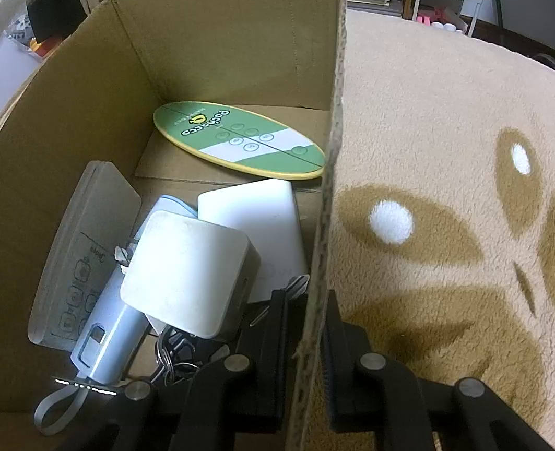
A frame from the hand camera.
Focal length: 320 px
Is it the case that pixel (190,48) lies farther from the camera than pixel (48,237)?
Yes

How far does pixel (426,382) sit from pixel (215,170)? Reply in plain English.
17.4 centimetres or so.

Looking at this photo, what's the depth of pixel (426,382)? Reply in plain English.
It's about 7.1 centimetres away.

